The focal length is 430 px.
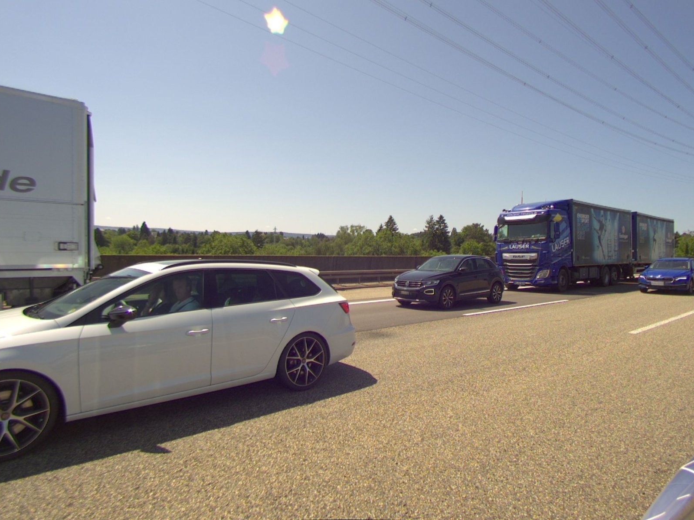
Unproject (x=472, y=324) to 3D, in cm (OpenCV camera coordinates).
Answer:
(272, 136, 935)

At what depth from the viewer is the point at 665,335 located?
812cm

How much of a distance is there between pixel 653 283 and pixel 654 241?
33.3 ft

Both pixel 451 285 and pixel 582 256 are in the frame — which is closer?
pixel 451 285

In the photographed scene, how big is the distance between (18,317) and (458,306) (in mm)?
10970

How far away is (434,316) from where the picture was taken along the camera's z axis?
10458 mm

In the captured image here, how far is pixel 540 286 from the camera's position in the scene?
2067 cm

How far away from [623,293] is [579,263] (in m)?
2.41

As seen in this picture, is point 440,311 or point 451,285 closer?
point 440,311

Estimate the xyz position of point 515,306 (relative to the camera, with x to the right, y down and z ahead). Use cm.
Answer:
(500, 131, 1271)

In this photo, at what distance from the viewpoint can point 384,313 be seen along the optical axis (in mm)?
10980

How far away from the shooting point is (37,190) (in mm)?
6196

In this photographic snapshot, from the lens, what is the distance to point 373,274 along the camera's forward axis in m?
20.8

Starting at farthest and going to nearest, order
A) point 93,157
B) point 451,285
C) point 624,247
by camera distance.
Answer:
point 624,247, point 451,285, point 93,157

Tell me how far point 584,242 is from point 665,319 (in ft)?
31.9

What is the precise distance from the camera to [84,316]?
3.56 metres

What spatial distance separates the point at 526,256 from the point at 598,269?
16.6 feet

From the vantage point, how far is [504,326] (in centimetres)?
918

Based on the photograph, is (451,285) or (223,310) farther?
(451,285)

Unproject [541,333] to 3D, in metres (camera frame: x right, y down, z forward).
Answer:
(3.79, 1.37, 8.40)

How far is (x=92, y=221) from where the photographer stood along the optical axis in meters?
6.54

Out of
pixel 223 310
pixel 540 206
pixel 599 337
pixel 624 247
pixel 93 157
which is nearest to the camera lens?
pixel 223 310

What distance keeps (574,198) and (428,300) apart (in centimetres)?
1106
